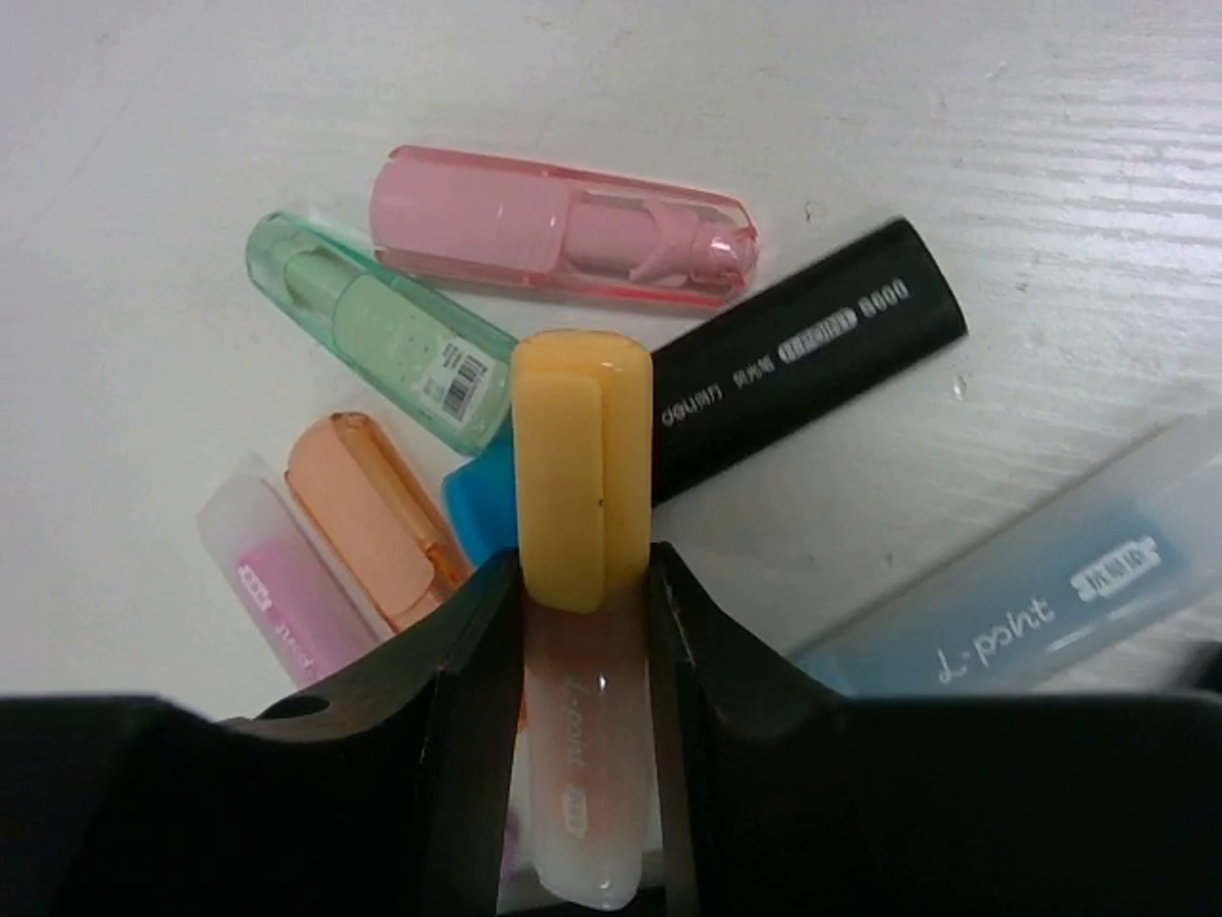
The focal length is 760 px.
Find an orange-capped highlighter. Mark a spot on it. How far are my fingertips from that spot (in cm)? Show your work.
Where the fingertips would meet: at (588, 561), depth ≈ 14.9 cm
Orange-capped highlighter: at (358, 491), depth ≈ 17.1 cm
Ahead = object depth - fingertip depth = 17.1 - 14.9 = 2.2 cm
Right of the fingertips ≈ -5.3 cm
Down from the fingertips ≈ -1.3 cm
Straight-line distance = √(ahead² + right² + down²) = √(2.2² + (-5.3)² + (-1.3)²) = 5.9 cm
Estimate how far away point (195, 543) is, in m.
0.211
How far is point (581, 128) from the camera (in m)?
0.156
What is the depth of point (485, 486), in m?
0.155
